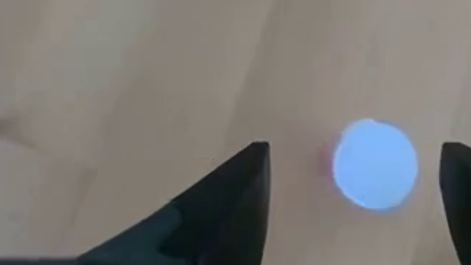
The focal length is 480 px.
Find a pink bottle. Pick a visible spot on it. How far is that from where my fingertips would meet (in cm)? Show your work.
Where the fingertips would meet: at (351, 175), depth ~ 10.9 cm
Pink bottle: at (372, 165), depth ~ 14.7 cm
Forward = object depth - fingertip depth = 14.7 - 10.9 = 3.8 cm
Right of the fingertips ~ 1.0 cm
Down from the fingertips ~ 0.3 cm
Straight-line distance = sqrt(forward**2 + right**2 + down**2) = sqrt(3.8**2 + 1.0**2 + 0.3**2) = 3.9 cm
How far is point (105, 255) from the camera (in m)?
0.061
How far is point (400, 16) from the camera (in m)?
0.219
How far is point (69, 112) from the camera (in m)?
0.201
